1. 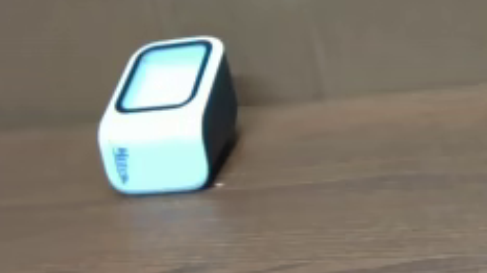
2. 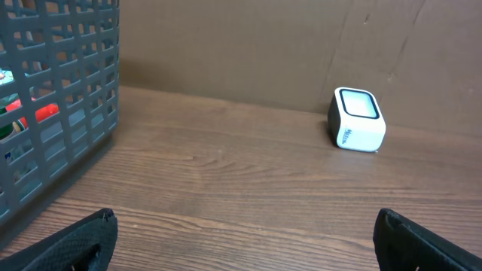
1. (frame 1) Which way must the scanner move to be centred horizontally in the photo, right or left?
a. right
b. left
a
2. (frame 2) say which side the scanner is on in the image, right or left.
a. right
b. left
a
